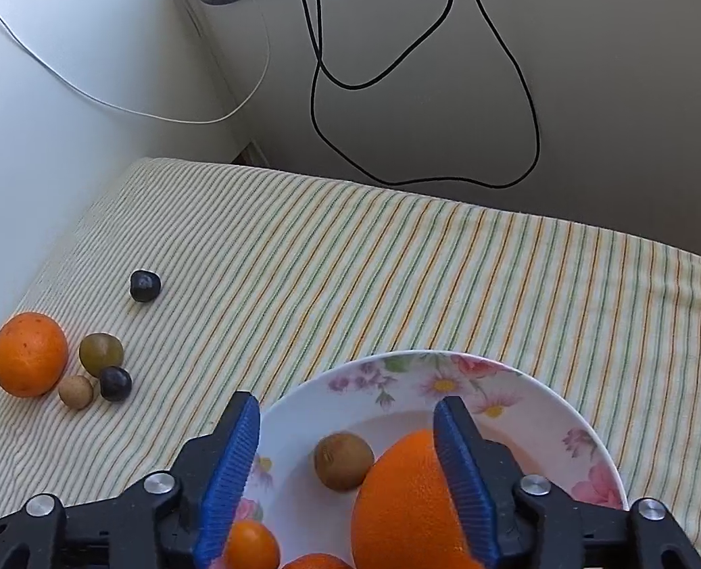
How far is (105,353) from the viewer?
0.25 meters

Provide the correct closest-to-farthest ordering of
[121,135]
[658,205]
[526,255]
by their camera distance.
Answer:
1. [526,255]
2. [658,205]
3. [121,135]

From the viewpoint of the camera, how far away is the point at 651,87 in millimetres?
268

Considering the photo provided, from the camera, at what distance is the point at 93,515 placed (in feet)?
0.21

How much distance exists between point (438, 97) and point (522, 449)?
14.36 inches

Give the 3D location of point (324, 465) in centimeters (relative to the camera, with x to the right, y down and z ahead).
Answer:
(-1.1, 7.9, 16.9)

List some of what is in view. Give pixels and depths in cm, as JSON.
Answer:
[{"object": "laden plate", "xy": [557, 413], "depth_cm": 14.8}]

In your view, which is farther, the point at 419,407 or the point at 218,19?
the point at 218,19

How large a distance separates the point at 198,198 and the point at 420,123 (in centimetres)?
25.6

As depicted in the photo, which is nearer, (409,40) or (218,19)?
(409,40)

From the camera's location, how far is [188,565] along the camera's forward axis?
0.196 ft

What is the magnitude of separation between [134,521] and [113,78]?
499 millimetres

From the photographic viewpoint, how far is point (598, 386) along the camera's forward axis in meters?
0.18

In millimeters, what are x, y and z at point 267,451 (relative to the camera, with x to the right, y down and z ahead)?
(-37, 75, 173)

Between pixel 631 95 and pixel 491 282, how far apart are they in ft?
0.84

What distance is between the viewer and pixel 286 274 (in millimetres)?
268

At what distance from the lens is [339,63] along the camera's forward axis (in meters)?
0.42

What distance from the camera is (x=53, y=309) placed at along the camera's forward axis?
1.064 feet
